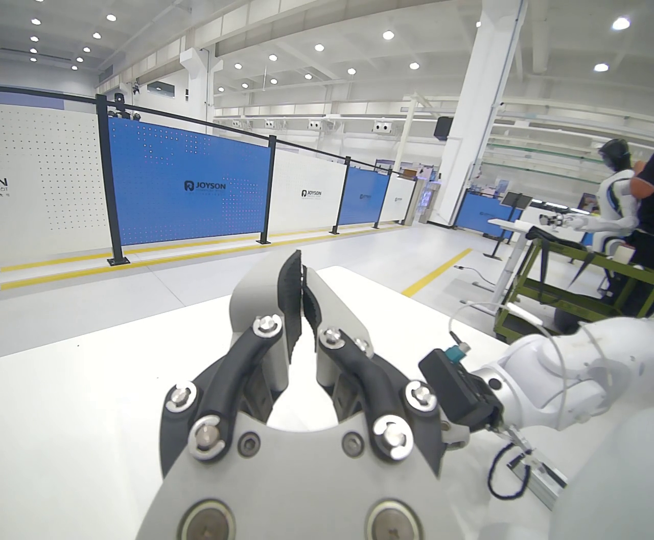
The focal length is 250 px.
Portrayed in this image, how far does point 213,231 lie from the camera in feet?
7.861

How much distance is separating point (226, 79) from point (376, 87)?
423.2 cm

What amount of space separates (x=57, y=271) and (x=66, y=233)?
26.9 centimetres

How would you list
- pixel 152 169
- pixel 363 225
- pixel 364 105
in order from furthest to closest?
pixel 364 105 > pixel 363 225 > pixel 152 169

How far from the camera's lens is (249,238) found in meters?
2.851

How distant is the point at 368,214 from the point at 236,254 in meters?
2.891

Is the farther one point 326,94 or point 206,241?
point 326,94

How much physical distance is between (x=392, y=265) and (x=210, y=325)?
2758mm

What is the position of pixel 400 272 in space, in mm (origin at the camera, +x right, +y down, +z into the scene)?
(1046, -7, 2812)

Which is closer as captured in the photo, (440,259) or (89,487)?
(89,487)

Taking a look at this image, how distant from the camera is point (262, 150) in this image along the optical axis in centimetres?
246.0

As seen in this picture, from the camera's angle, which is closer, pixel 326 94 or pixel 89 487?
pixel 89 487

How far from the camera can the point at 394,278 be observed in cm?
261.5

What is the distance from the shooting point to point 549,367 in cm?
26.1

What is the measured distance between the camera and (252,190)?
2554 millimetres

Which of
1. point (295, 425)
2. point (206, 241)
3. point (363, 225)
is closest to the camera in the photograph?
point (295, 425)

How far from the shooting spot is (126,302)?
143.7 centimetres

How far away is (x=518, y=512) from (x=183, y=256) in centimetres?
231.0

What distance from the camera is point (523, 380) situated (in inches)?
10.75

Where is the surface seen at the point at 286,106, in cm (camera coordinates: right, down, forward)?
(-62.1, -442.2, 634.7)

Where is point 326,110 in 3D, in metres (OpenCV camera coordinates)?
(0.440, -4.340, 6.395)

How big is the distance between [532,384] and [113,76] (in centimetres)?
1005.6

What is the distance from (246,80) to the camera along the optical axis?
21.500 feet
